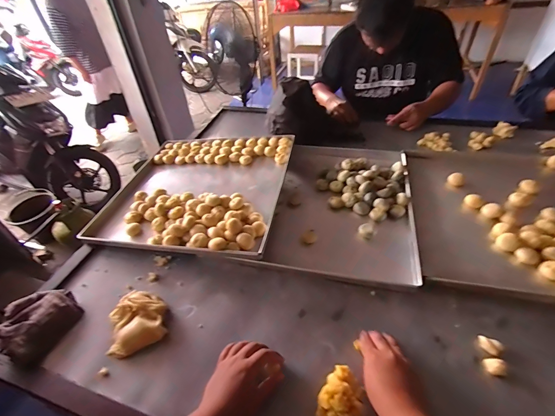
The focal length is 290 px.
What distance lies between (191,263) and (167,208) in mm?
185

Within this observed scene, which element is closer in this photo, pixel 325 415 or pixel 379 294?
pixel 325 415

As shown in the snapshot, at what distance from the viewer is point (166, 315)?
608 mm

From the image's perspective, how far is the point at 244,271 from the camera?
67.9cm

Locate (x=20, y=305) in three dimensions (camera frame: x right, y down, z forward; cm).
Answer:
(-54.2, 20.4, 59.5)

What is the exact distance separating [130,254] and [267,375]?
1.521ft

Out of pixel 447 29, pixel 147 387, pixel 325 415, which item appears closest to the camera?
pixel 325 415

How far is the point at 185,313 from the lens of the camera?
0.613 metres

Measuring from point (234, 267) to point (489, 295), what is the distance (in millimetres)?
521

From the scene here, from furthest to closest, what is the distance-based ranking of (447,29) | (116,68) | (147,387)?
(116,68)
(447,29)
(147,387)

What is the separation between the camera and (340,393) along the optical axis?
0.463 m

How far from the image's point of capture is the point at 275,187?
79.7cm

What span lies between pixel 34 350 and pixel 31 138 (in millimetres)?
1845

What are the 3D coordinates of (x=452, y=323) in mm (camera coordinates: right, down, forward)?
(324, 215, 568)

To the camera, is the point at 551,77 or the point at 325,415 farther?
the point at 551,77

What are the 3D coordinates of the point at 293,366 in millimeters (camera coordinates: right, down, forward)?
(28, 286, 542)

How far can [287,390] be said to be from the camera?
50.7 centimetres

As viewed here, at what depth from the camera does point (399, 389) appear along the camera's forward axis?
438 mm

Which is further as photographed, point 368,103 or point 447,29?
point 368,103

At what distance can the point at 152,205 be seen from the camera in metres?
0.820

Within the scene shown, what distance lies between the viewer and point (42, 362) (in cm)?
55.5

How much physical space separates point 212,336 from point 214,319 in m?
0.033

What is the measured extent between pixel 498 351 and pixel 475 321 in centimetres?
5.7
